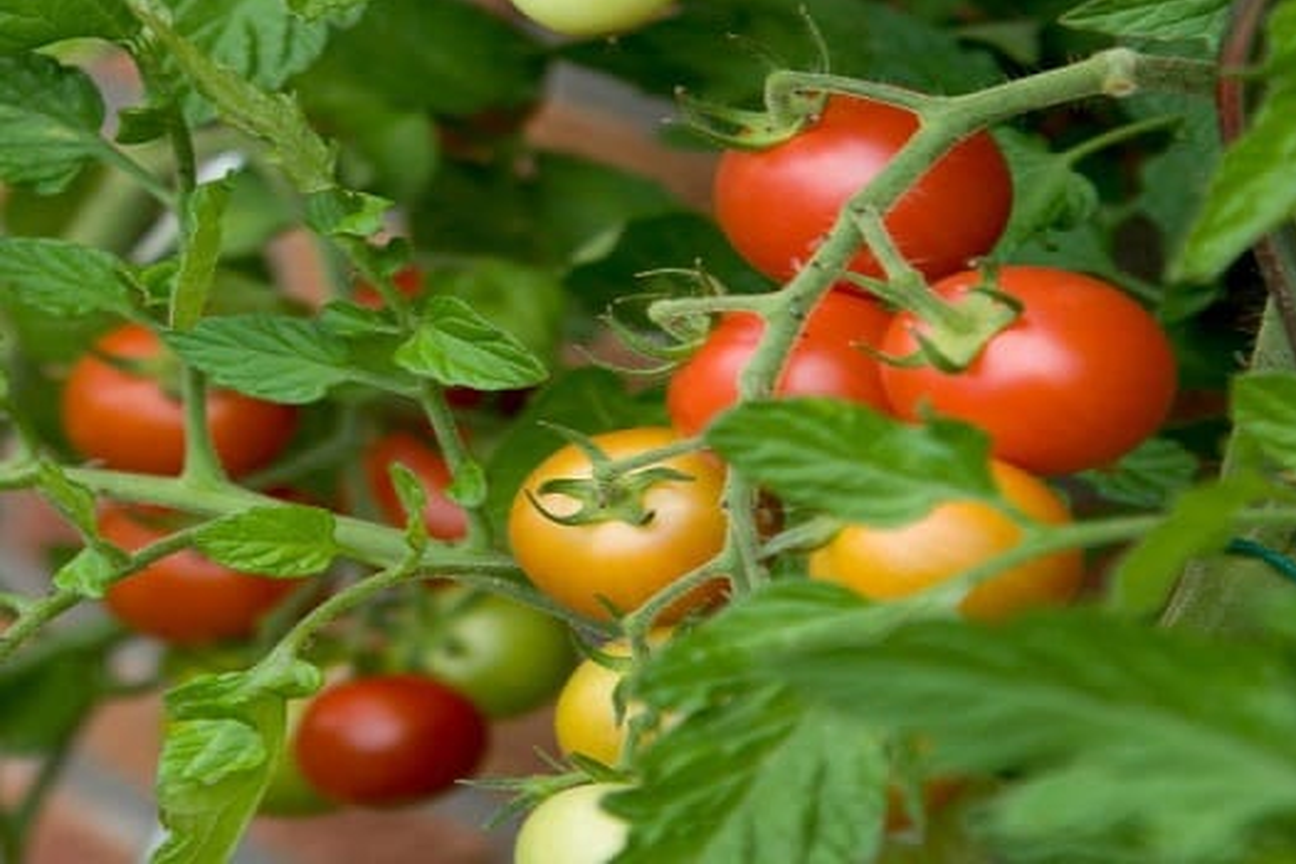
Can you see whether the dark red tomato at (840, 169) or the green leaf at (852, 457) is farther from the camera? -> dark red tomato
What's the biggest dimension of the tomato at (1047, 371) (millimetres)? No need to be exact. Number only. -> 50
Along whichever side is longest, how long is the dark red tomato at (840, 169) (millimetres)? No need to be exact. Number only. -> 52
From this vantage point, how far off is the tomato at (1047, 371) (millimetres)? No need to be exact. Number only. -> 597
How far apart are the green leaf at (852, 457) and the dark red tomato at (840, 169) in real space, point to point (millimetres)? No need to be exact. Number only. -> 112
